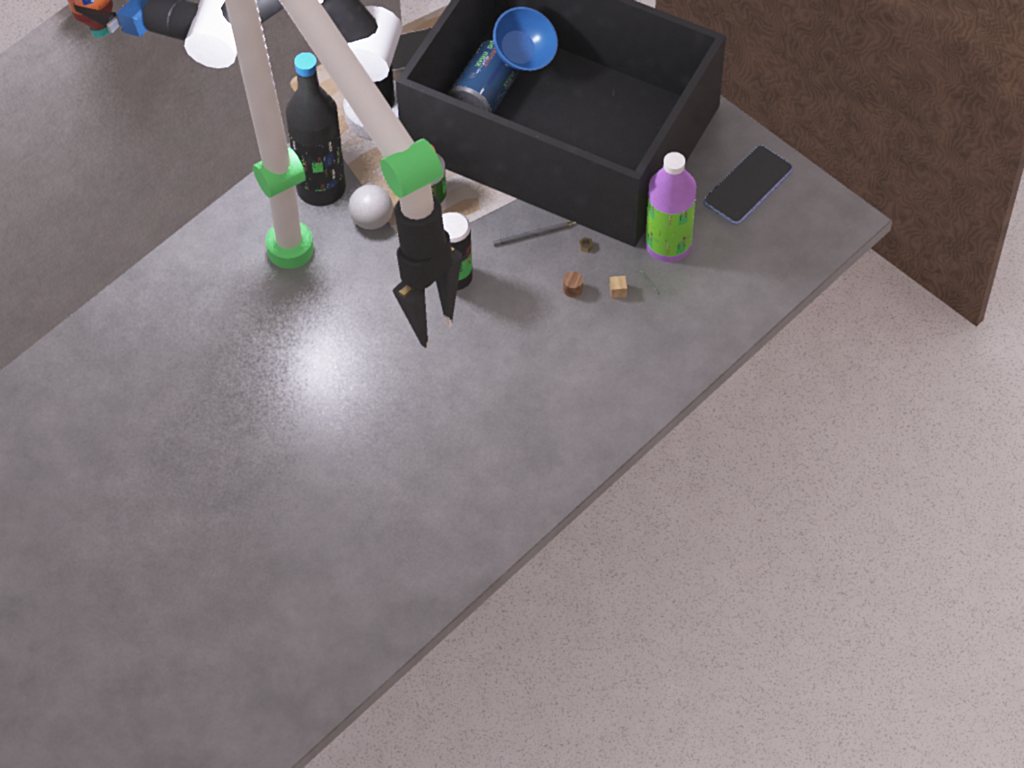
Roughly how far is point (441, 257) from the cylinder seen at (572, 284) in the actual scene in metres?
Somewhere around 0.59 meters.
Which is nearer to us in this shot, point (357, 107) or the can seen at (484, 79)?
Point (357, 107), it seems.
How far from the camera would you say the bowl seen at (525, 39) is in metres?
About 3.95 meters.
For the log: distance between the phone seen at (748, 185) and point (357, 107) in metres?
Roughly 0.95 meters in a straight line.
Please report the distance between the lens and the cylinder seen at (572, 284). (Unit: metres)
The cylinder seen at (572, 284) sits about 3.77 meters away.
